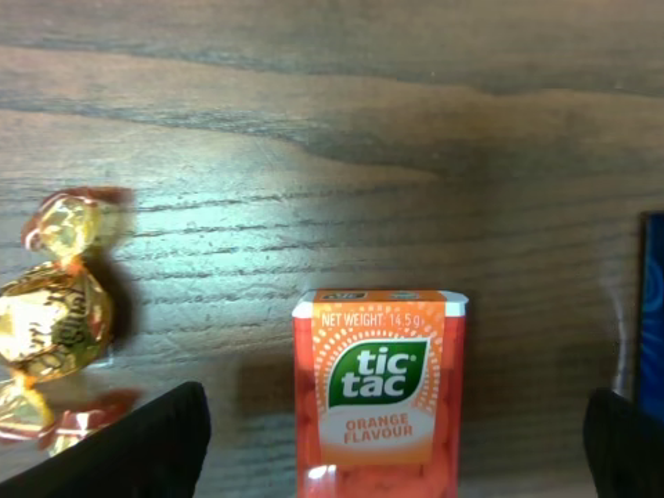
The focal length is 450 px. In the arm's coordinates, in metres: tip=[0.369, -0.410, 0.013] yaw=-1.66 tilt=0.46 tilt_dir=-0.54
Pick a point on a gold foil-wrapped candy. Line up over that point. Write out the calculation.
Gold foil-wrapped candy: pixel (43, 325)
Spot straight below the gripper: (386, 409)
Offset right in the picture ≈ -0.074 m
Offset up in the picture ≈ 0.018 m
Picture right, in the arm's axes = (cos(yaw), sin(yaw)) = (cos(-1.66), sin(-1.66)) = (-0.089, -0.996)
Picture up, in the arm's axes = (-sin(yaw), cos(yaw)) = (0.996, -0.089)
Move = offset right × picture right + offset up × picture up = -0.074 × (-0.089, -0.996) + 0.018 × (0.996, -0.089) = (0.025, 0.072) m
Target = tip + move = (0.369, -0.410) + (0.025, 0.072) = (0.394, -0.338) m
Distance to move = √(0.025² + 0.072²) = 0.076 m
Lined up before the move (within 0.02 m)? 0.076 ≥ 0.02, so no
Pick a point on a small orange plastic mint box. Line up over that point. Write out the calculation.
Small orange plastic mint box: pixel (379, 345)
Spot straight below the gripper: (386, 409)
Offset right in the picture ≈ -0.001 m
Offset up in the picture ≈ 0.014 m
Picture right, in the arm's axes = (cos(yaw), sin(yaw)) = (cos(-1.66), sin(-1.66)) = (-0.089, -0.996)
Picture up, in the arm's axes = (-sin(yaw), cos(yaw)) = (0.996, -0.089)
Move = offset right × picture right + offset up × picture up = -0.001 × (-0.089, -0.996) + 0.014 × (0.996, -0.089) = (0.014, 0.000) m
Target = tip + move = (0.369, -0.410) + (0.014, 0.000) = (0.383, -0.410) m
Distance to move = √(0.014² + 0.000²) = 0.014 m
Lined up before the move (within 0.02 m)? 0.014 < 0.02, so yes
